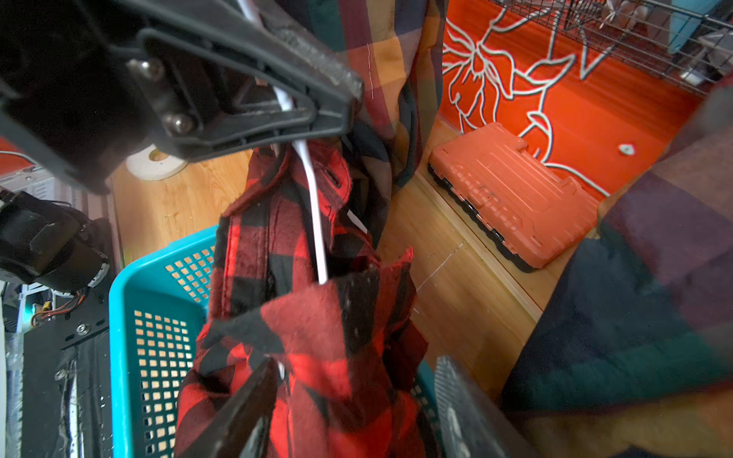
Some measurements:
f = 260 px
Quick one: depth of the point at (425, 194)?
513 millimeters

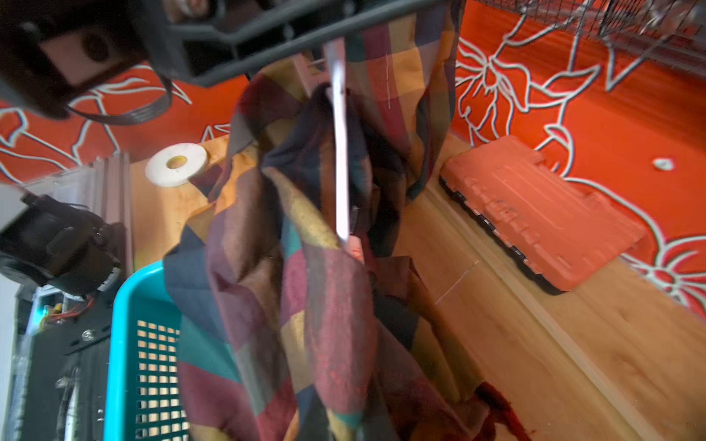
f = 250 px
Quick one: depth of the point at (449, 177)?
473 millimeters

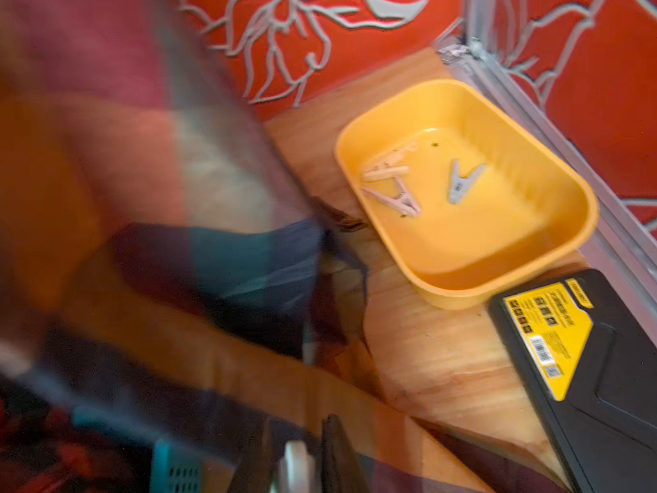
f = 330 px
Quick one: depth of the point at (435, 249)?
361 millimeters

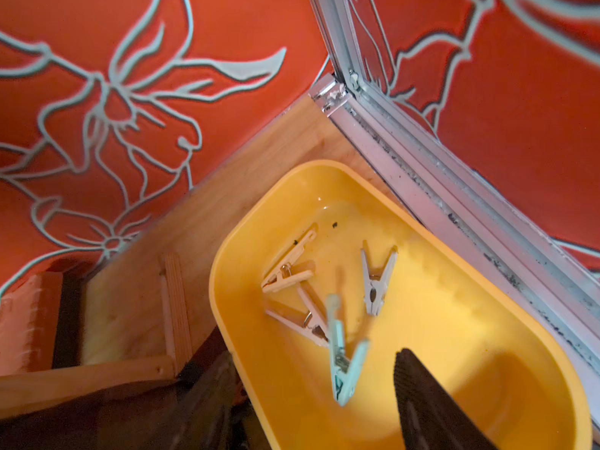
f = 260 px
Quick one: depth of the yellow tub at pixel (473, 331)?
183 millimeters

